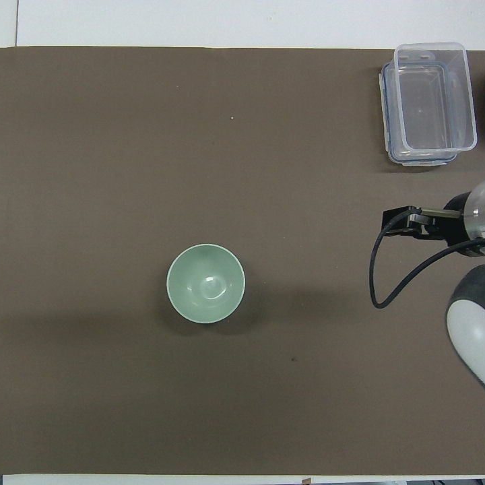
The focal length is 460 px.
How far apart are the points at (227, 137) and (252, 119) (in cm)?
6.0
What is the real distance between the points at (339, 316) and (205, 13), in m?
0.643
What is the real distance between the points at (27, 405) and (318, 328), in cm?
53.9
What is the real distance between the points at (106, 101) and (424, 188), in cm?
62.8
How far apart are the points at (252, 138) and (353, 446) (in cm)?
58.9
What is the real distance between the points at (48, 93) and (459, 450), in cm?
99.8
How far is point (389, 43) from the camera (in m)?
0.904
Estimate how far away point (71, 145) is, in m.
0.882
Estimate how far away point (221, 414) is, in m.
0.820
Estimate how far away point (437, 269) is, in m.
0.845
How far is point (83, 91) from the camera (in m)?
0.889
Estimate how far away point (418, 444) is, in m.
0.814
